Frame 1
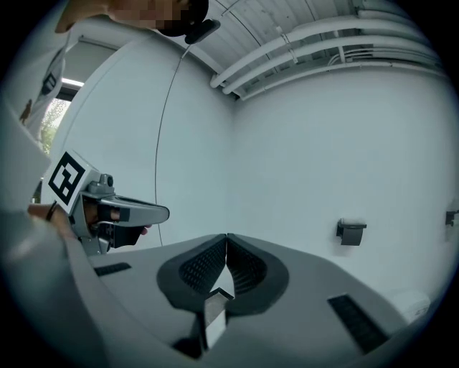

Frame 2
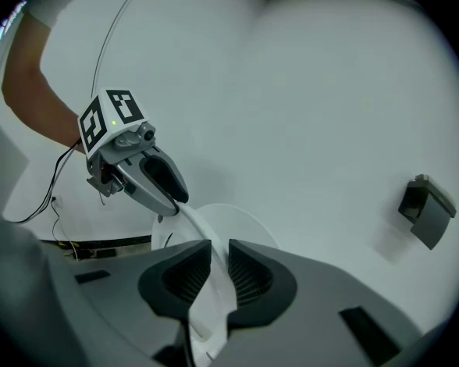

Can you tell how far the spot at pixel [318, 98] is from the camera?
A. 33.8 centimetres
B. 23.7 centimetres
A. 33.8 centimetres
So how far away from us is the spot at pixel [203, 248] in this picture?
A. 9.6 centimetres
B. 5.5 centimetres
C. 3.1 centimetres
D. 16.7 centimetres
A. 9.6 centimetres
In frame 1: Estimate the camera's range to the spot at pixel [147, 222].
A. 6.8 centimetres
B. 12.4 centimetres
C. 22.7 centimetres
B. 12.4 centimetres
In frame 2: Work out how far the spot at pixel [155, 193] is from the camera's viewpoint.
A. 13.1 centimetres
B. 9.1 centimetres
A. 13.1 centimetres
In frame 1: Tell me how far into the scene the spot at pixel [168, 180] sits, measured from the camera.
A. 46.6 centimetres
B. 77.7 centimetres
B. 77.7 centimetres
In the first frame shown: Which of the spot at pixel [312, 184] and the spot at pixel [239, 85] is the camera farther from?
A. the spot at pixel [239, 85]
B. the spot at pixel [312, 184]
A. the spot at pixel [239, 85]
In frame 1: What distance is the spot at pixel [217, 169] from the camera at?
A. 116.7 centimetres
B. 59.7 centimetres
A. 116.7 centimetres
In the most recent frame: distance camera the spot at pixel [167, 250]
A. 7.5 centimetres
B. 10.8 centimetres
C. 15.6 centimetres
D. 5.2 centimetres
A. 7.5 centimetres
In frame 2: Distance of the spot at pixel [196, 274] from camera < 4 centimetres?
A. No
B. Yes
A. No
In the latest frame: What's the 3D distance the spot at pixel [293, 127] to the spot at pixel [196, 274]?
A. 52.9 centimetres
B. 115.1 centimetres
A. 52.9 centimetres
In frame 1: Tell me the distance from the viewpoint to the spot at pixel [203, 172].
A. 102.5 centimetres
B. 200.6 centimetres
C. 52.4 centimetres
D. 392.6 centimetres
A. 102.5 centimetres
